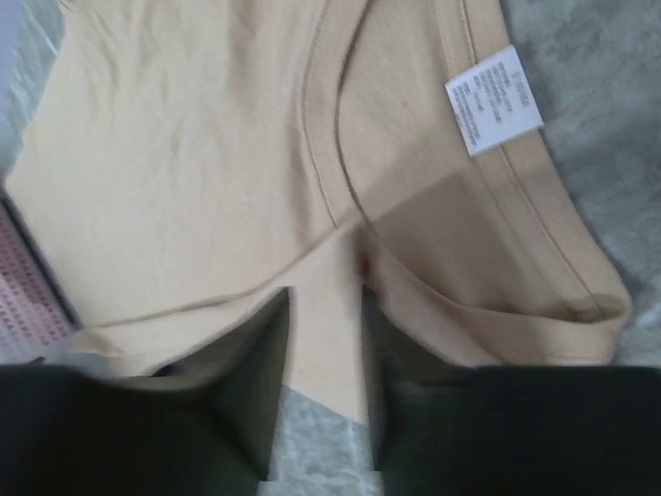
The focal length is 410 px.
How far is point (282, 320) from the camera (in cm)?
11.7
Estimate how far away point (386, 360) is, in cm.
8.2
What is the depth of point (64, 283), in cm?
58.6
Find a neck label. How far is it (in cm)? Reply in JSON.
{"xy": [495, 98], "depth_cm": 15.7}
